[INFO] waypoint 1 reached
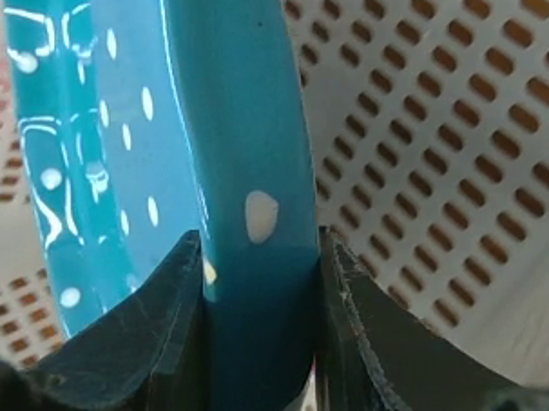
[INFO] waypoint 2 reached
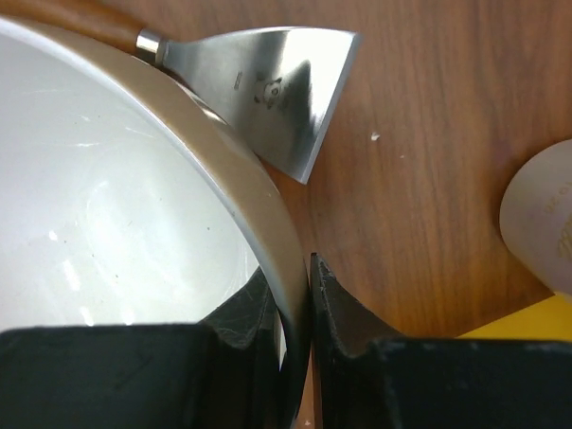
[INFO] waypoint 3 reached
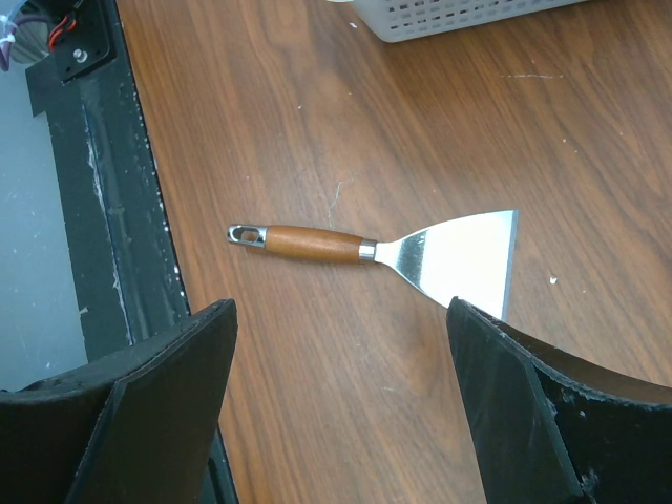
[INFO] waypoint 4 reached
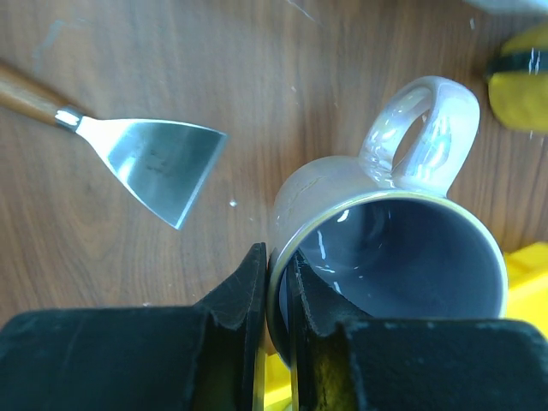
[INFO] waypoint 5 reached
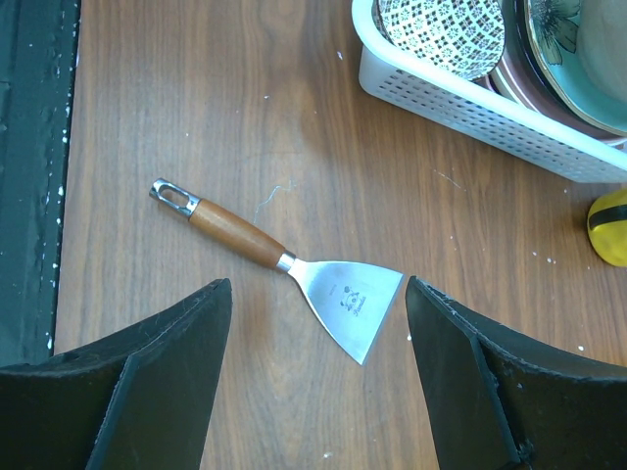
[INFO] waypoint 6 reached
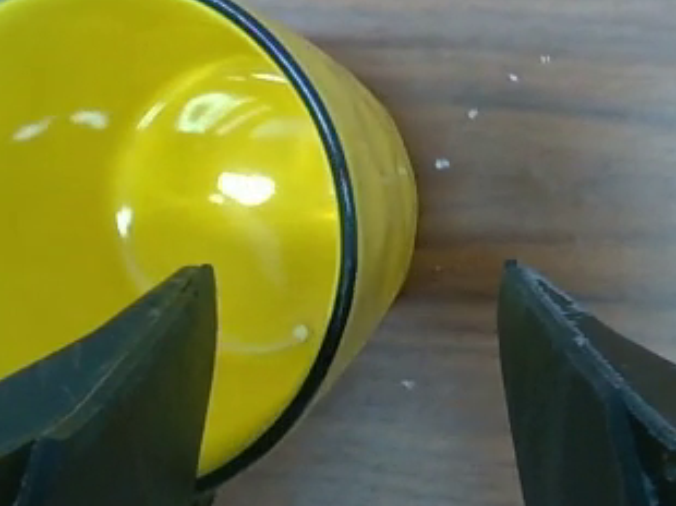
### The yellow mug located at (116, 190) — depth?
About 8 inches.

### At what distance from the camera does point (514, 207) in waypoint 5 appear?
Around 16 inches.

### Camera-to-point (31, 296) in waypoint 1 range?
Approximately 13 inches.

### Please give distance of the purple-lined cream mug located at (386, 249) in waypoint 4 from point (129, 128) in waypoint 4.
Close to 8 inches.

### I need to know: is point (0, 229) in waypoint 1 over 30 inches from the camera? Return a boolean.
False

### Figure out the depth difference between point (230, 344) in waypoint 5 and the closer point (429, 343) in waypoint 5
8 inches.

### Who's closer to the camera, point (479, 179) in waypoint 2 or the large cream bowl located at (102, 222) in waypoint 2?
Looks like the large cream bowl located at (102, 222) in waypoint 2.

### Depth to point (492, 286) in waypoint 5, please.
I'd estimate 15 inches.

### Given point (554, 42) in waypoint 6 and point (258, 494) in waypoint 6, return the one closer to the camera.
The closer one is point (554, 42) in waypoint 6.

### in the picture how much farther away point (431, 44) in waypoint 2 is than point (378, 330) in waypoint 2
Something like 5 inches.

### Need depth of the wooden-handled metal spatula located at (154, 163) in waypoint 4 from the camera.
I'd say 10 inches.

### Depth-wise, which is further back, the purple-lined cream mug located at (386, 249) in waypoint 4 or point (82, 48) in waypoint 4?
The farther one is point (82, 48) in waypoint 4.

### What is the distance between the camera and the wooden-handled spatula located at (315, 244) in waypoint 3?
The camera is 13 inches from the wooden-handled spatula located at (315, 244) in waypoint 3.

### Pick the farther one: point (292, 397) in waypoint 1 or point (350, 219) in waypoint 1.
That's point (350, 219) in waypoint 1.

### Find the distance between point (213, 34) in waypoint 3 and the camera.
Somewhere near 16 inches.

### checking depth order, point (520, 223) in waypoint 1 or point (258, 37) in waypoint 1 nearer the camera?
Point (258, 37) in waypoint 1.

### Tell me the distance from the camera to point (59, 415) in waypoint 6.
I'd estimate 3 inches.

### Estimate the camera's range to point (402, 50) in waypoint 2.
Its depth is about 8 inches.

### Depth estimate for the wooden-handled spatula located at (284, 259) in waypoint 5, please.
I'd say 12 inches.

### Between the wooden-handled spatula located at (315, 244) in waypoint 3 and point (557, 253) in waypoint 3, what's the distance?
About 7 inches apart.

